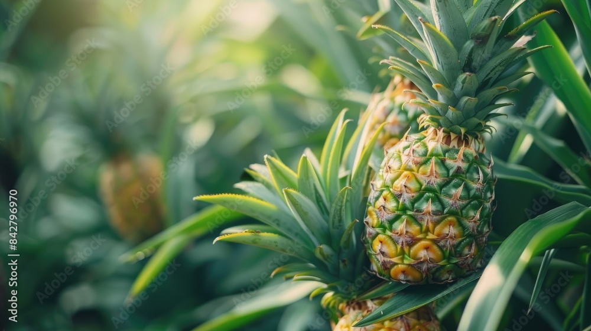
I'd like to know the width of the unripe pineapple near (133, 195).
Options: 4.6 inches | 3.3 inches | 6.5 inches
4.6 inches
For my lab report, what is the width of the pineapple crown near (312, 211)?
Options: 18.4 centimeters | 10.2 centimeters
18.4 centimeters
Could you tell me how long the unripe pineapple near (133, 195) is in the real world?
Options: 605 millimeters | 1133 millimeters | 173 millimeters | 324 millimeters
173 millimeters
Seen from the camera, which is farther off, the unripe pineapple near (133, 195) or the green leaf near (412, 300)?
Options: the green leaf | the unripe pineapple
the unripe pineapple
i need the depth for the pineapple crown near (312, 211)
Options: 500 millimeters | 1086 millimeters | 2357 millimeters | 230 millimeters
500 millimeters
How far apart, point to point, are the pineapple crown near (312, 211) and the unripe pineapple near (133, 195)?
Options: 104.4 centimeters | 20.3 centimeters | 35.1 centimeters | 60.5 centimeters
60.5 centimeters
